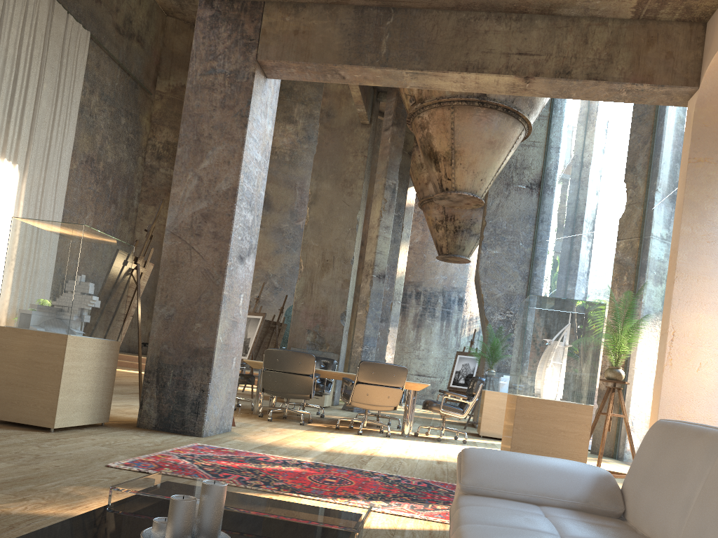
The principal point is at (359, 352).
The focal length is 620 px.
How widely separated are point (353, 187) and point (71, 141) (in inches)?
340

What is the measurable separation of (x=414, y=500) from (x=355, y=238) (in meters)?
9.12

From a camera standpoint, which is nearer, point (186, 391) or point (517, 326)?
point (186, 391)

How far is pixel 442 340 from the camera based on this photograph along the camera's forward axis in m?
18.5

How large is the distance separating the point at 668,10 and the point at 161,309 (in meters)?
4.76

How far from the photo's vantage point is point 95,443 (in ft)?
14.0

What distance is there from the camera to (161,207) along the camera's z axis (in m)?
5.84

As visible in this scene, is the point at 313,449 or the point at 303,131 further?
the point at 303,131

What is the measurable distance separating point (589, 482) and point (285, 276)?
1782 centimetres

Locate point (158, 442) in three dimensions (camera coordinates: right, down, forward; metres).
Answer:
(-1.53, 0.69, 4.71)

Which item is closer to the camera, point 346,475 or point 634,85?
point 346,475

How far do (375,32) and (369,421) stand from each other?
14.0ft

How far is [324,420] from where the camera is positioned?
8.58 meters

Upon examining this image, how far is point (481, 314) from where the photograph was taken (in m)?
12.2

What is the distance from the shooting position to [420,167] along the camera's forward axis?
14013 mm

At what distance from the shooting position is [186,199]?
541 cm

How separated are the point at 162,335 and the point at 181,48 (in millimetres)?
18683

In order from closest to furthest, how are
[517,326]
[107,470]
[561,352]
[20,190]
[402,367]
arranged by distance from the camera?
[107,470] < [402,367] < [20,190] < [517,326] < [561,352]

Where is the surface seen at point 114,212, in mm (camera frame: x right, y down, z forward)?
(-7473, -4275, 18846)

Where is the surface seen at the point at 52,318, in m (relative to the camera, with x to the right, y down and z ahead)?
(-12.98, -1.44, 26.12)

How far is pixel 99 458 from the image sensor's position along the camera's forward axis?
378 centimetres

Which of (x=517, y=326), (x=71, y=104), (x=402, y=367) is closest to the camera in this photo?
(x=402, y=367)

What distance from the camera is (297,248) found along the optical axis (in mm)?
19611
